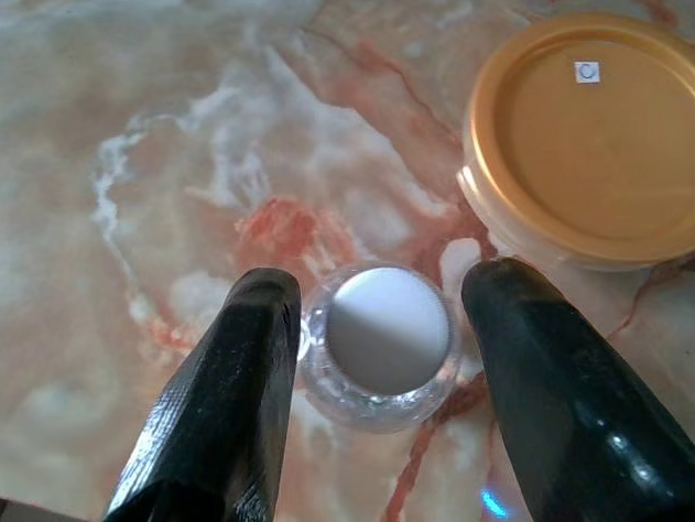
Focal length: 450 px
how much behind the point at (569,321) is the point at (117,216)
(in cm) Answer: Roughly 18.0 centimeters.
how much behind the point at (523,291) is the point at (370,187)
(in cm) Answer: Roughly 16.9 centimeters.
how much behind the point at (358,321) is the point at (420,199)
(in cm) Answer: Roughly 15.7 centimeters.
Less than 60 centimeters from the camera: is that where the point at (160,248) is? Answer: Yes
Please determine how far apart the point at (523,291) and the point at (117,216) are. (in cm) Answer: roughly 23.5 centimeters
How far would I have to move to get from the point at (160,248) to the point at (370,187) in a straight line (cm)? Answer: The distance is about 12.1 centimeters.
